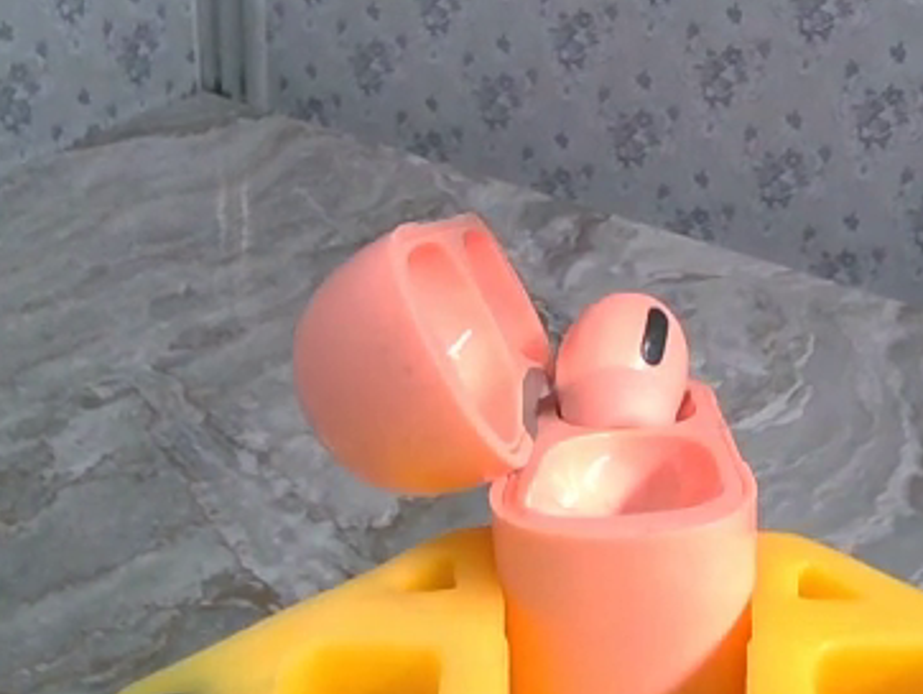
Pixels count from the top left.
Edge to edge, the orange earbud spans 1.2 cm.
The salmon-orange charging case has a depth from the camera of 8.0 cm.
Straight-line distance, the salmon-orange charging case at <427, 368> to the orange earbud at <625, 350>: 1.9 cm.
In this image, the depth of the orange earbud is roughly 9.0 cm.
